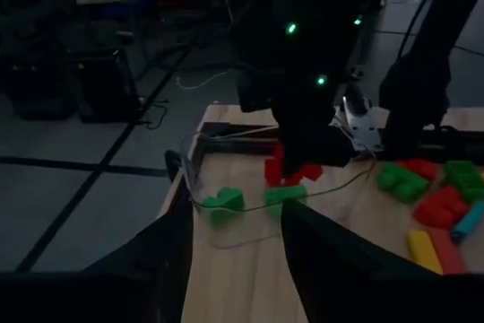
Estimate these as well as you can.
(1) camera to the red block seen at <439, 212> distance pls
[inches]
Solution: I'd say 15.7in.
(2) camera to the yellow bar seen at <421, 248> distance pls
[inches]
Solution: I'd say 14.8in.
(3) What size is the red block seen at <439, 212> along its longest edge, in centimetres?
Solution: About 6.5cm, I think.
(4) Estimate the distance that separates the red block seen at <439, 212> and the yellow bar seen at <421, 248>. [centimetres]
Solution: Just about 6.5cm.
